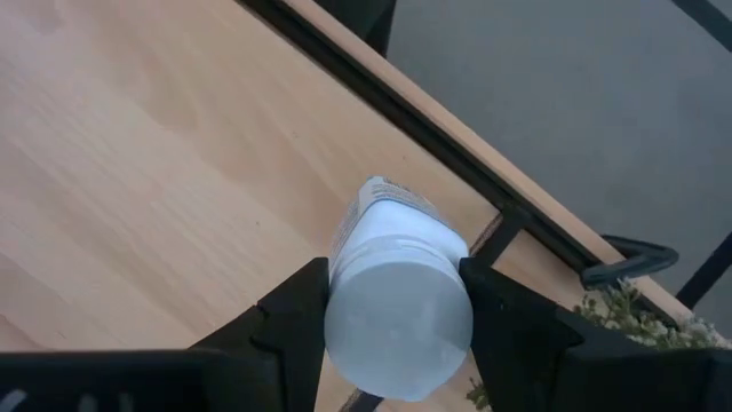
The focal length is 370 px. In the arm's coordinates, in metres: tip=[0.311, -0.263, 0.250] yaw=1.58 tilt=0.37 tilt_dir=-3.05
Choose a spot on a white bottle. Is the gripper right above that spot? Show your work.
White bottle: pixel (398, 300)
Going straight down, the gripper lands at: (398, 271)
Offset right in the picture ~ -0.002 m
Offset up in the picture ~ -0.004 m
Picture right, in the arm's axes = (cos(yaw), sin(yaw)) = (cos(1.58), sin(1.58)) = (-0.009, 1.000)
Picture up, in the arm's axes = (-sin(yaw), cos(yaw)) = (-1.000, -0.009)
Move = offset right * picture right + offset up * picture up = -0.002 * (-0.009, 1.000) + (-0.004) * (-1.000, -0.009) = (0.004, -0.002) m
Goal = tip + move = (0.311, -0.263) + (0.004, -0.002) = (0.315, -0.265) m
Distance to move = sqrt(0.004**2 + (-0.002)**2) = 0.004 m
Lined up (within 0.02 m)? 0.004 < 0.02, so yes
